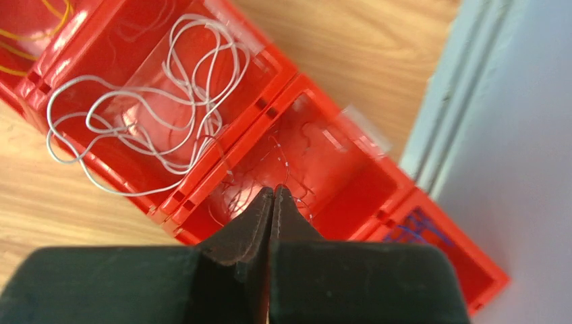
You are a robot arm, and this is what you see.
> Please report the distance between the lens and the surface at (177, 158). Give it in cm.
27.7 cm
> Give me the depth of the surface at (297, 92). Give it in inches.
7.7 in
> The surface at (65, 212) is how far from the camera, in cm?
28.9 cm
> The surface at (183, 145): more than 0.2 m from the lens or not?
yes
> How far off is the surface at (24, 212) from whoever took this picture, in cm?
28.7 cm
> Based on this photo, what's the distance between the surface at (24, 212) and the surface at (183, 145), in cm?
17.7 cm
